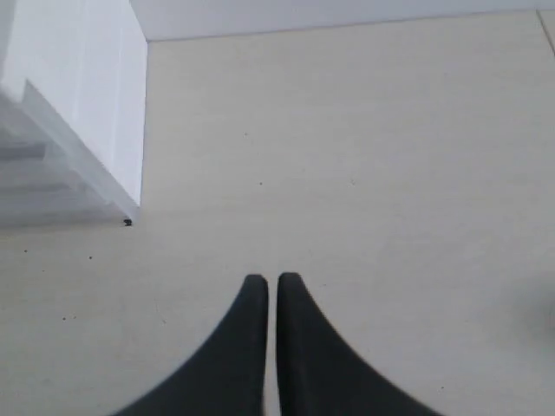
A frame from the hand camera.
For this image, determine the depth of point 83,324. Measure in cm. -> Point 83,324 sits about 42cm away.
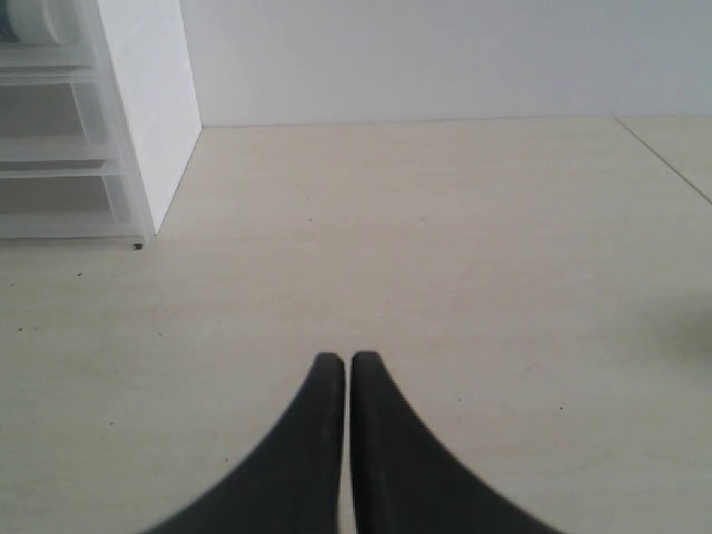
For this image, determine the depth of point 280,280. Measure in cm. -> Point 280,280 sits about 43cm away.
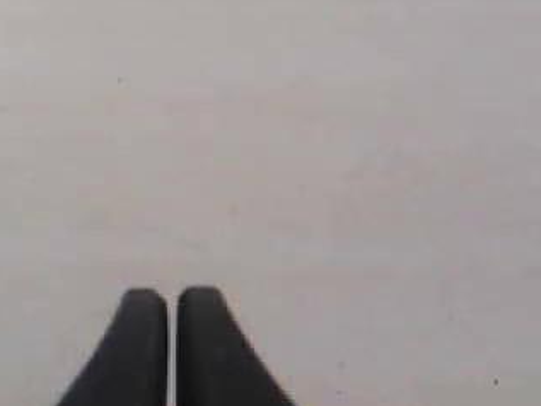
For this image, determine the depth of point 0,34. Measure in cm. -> Point 0,34 sits about 52cm away.
